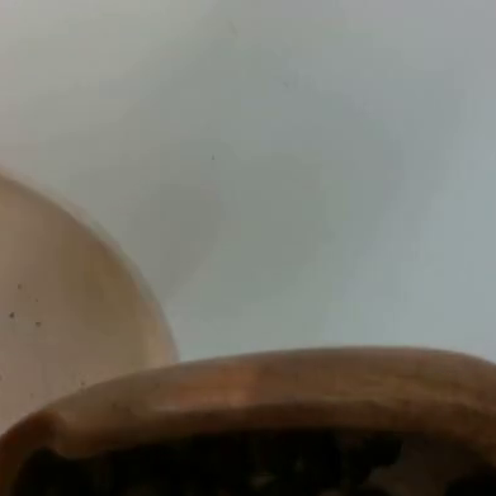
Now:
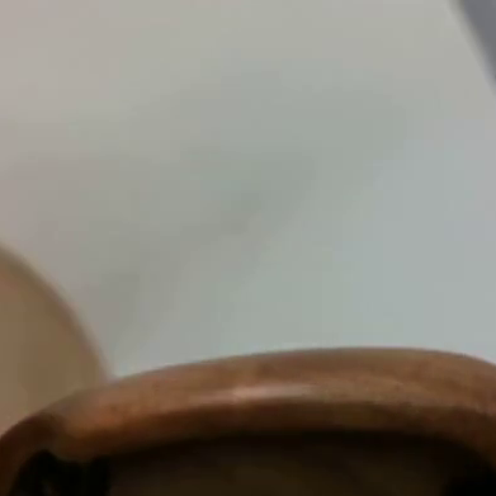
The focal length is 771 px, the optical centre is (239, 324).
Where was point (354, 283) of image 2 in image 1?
[456, 102]
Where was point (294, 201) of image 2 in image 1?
[364, 27]
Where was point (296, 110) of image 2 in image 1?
out of view
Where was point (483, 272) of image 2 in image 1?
out of view
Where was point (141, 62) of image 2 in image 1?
out of view
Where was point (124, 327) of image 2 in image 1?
[211, 219]
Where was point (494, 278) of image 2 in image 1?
out of view
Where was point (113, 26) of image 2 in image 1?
out of view
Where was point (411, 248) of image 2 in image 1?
out of view
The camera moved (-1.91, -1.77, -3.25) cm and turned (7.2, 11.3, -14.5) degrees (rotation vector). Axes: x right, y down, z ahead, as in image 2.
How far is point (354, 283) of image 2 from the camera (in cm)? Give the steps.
In image 1: (456, 102)
Lens distortion: small
Corrected for the turn = (456, 102) rotated by (-7.2, -11.3, 14.5) degrees = (330, 248)
Parallax in y = 248 - 283 = -35 px
Pixels from centre = 248 - 324 = -76 px
Depth = (focal length * move down - pixels from centre * move ahead) / parallax = (771 * (-1.77) - (-76) * (-3.25)) / (-35) = (-1364.67 - 247) / (-35) = -1611.67 / (-35) = 46.0 cm
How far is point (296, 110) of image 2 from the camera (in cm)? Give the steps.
In image 1: out of view, so can't triangulate
Depth by eye: about 45.7 cm
